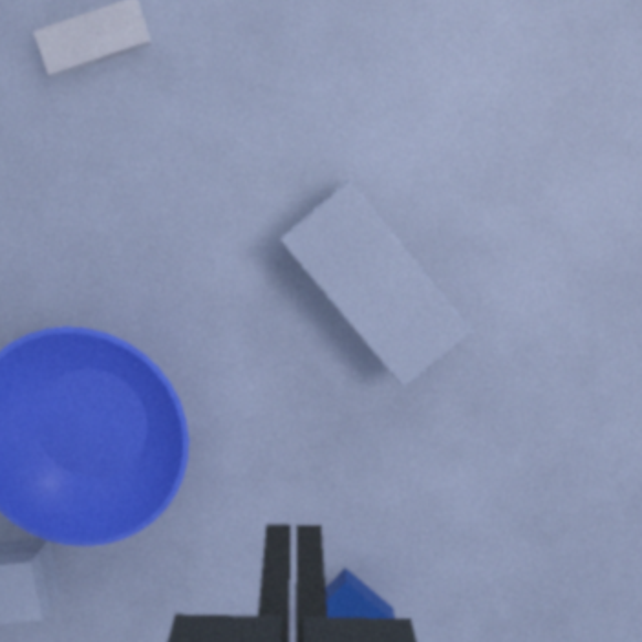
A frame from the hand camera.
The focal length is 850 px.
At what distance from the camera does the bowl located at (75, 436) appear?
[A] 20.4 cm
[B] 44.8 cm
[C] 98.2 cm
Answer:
B
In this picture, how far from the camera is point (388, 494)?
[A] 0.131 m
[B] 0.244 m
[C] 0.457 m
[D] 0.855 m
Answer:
C
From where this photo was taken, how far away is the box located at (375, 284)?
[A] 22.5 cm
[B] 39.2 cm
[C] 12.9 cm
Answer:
B
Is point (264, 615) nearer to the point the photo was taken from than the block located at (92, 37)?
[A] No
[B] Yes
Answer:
B
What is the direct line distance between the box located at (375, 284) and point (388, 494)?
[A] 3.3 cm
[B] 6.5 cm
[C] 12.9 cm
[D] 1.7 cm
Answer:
C
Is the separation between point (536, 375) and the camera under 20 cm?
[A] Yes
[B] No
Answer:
B
